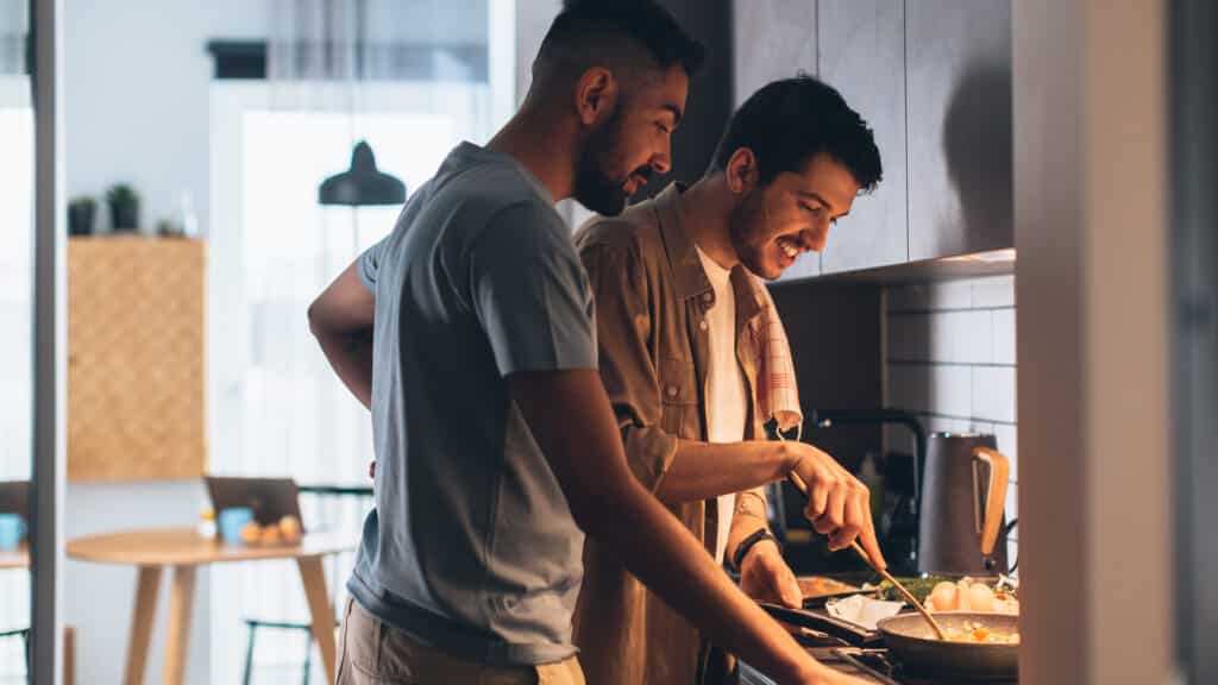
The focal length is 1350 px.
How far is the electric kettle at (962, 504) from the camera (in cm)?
220.9
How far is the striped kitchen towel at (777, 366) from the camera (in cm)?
213.7
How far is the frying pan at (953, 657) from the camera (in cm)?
154.5
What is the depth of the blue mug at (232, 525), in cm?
454.7
